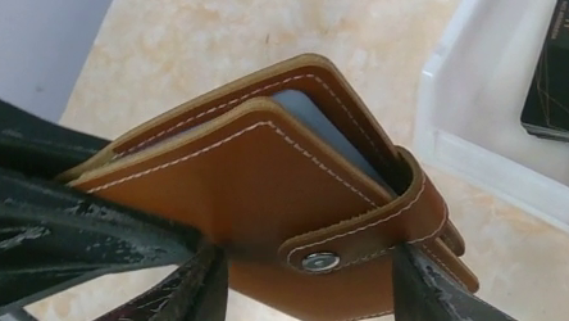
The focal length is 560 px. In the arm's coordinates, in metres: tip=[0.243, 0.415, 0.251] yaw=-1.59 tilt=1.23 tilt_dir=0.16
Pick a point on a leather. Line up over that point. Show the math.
Leather: pixel (221, 167)
Spot straight below the gripper: (309, 255)
Error right in the picture ≈ 0.000 m
Error up in the picture ≈ 0.012 m
Picture right, in the arm's axes = (cos(yaw), sin(yaw)) = (cos(-1.59), sin(-1.59)) = (-0.019, -1.000)
Picture up, in the arm's axes = (-sin(yaw), cos(yaw)) = (1.000, -0.019)
Move = error right × picture right + error up × picture up = 0.000 × (-0.019, -1.000) + 0.012 × (1.000, -0.019) = (0.012, 0.000) m
Target = tip + move = (0.243, 0.415) + (0.012, 0.000) = (0.255, 0.415) m
Length of the move = √(0.012² + 0.000²) = 0.012 m
Already lined up (within 0.02 m)? 0.012 < 0.02, so yes
